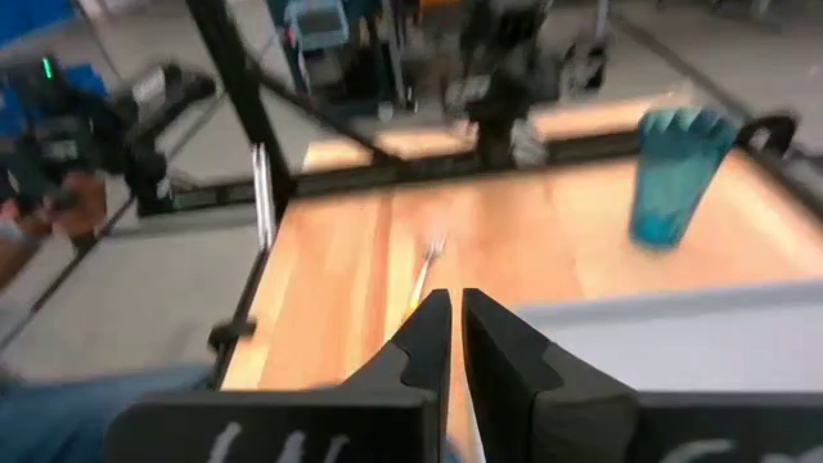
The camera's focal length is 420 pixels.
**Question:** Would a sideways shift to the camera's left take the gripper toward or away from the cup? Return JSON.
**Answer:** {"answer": "away from"}

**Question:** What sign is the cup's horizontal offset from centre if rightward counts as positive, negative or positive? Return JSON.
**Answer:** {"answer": "positive"}

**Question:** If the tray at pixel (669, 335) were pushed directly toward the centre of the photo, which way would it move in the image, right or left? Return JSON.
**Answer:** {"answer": "left"}

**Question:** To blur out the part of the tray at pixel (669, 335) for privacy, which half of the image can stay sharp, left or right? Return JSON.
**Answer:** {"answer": "left"}

